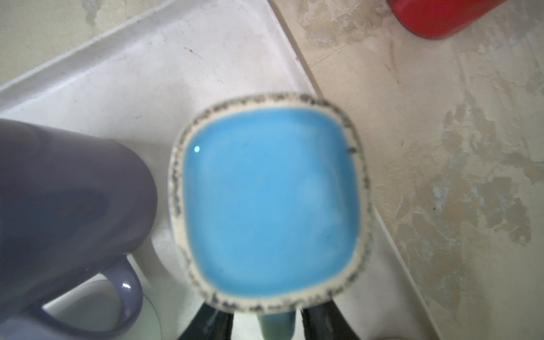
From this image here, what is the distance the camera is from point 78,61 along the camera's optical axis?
0.139m

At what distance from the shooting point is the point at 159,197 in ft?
0.475

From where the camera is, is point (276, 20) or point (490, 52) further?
point (490, 52)

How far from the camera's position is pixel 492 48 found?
0.169 meters

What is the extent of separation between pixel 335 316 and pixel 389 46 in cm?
19.2

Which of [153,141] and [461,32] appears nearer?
[153,141]

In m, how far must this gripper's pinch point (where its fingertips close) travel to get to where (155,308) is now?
0.108

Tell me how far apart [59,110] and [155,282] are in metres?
0.140

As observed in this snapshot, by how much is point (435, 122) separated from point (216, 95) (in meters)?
0.185

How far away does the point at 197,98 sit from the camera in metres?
0.148

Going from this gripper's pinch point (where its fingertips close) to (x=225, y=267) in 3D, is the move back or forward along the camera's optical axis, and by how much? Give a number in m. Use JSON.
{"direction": "back", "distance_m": 0.048}

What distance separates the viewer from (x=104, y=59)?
0.473 ft

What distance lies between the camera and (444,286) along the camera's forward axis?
0.525ft

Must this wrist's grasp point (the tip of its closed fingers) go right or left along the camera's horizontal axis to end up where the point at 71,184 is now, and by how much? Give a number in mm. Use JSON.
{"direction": "left", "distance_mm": 85}

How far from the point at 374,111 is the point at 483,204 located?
0.121 m

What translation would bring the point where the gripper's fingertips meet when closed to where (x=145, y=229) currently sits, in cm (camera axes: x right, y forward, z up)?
(-8.7, 4.3, 0.8)

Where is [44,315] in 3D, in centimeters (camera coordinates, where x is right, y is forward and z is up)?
(-9.1, 7.7, -5.6)

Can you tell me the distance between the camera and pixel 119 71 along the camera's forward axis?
0.145m

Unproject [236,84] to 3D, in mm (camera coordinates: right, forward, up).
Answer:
(-25, 150, 61)

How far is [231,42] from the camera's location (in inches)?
5.95

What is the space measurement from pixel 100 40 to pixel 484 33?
314 millimetres

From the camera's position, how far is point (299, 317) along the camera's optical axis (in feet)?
0.482

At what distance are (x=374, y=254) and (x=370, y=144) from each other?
0.274 ft

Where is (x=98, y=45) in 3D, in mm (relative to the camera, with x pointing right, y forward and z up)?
(-124, 139, 83)

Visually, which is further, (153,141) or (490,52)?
(490,52)
